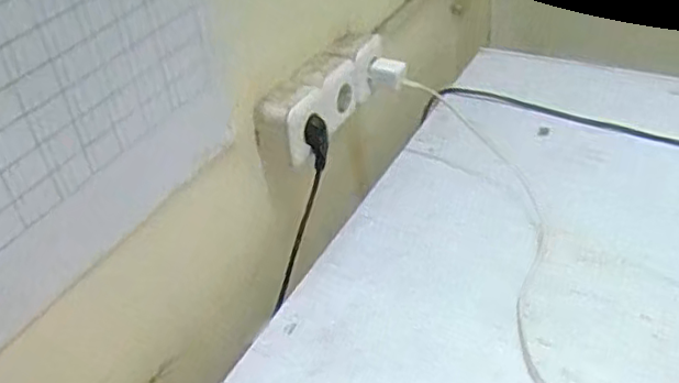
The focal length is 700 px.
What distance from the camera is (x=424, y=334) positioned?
775mm

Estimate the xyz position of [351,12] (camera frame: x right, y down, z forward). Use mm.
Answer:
(16, -247, 967)

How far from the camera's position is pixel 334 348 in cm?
76.0

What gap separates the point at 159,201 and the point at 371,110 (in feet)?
1.47

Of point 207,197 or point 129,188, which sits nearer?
point 129,188

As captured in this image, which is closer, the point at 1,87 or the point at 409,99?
the point at 1,87

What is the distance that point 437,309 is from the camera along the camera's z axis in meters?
0.80

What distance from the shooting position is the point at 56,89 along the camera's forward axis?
1.790 feet

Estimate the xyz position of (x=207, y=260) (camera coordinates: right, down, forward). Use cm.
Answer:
(-15.0, 7.8, 79.2)

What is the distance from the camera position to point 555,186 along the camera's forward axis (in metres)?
0.92

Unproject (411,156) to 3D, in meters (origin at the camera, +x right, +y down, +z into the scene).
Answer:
(0.102, -0.049, 0.988)

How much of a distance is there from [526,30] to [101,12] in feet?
3.31

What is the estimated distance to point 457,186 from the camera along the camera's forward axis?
0.93 metres

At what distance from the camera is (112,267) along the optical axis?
664 mm

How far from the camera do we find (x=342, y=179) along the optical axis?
106.3 centimetres

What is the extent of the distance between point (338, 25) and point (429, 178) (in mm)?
241

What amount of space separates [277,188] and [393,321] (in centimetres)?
22.4

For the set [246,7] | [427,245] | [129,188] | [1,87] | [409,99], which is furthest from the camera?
[409,99]

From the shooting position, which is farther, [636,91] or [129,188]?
[636,91]

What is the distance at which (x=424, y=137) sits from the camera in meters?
1.04

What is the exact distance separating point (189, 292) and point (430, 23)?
2.621 feet

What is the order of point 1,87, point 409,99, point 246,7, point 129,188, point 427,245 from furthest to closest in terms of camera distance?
1. point 409,99
2. point 427,245
3. point 246,7
4. point 129,188
5. point 1,87

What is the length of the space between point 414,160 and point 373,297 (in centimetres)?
24.3
